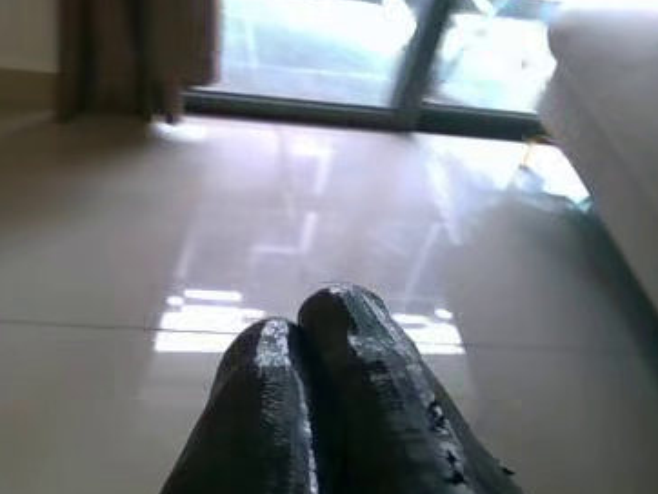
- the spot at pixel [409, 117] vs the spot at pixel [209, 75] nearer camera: spot at pixel [209, 75]
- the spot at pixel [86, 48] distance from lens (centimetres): 116
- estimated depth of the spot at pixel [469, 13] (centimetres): 141
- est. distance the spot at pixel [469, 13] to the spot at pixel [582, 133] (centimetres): 34
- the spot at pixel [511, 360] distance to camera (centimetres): 109
